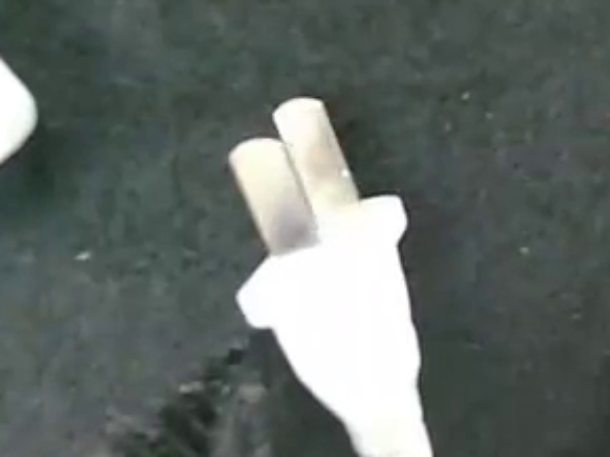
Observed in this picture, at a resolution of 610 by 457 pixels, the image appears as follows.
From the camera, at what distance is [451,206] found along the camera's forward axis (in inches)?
4.78

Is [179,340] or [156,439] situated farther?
[179,340]

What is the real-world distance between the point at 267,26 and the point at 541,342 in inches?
2.25

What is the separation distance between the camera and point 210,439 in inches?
4.04

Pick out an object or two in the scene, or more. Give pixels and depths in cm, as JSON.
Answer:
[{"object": "plug", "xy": [340, 313], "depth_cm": 10.7}]

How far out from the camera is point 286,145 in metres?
0.113

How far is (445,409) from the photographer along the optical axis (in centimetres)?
13.2

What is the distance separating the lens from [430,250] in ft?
0.405

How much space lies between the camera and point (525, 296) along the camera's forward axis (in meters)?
0.127

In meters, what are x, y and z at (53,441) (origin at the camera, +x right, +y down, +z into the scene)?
(-0.033, 0.028, 0.127)

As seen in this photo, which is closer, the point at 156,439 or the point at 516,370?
the point at 156,439

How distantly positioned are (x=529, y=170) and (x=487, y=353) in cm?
2.6

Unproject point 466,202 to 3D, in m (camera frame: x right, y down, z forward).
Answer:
(0.021, -0.003, 0.122)

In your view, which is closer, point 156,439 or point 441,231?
point 156,439

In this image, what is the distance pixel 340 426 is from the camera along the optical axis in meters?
0.131

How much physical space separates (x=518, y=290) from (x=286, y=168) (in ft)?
0.124

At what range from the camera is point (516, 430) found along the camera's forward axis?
5.29 inches

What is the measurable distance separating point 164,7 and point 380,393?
5.1cm
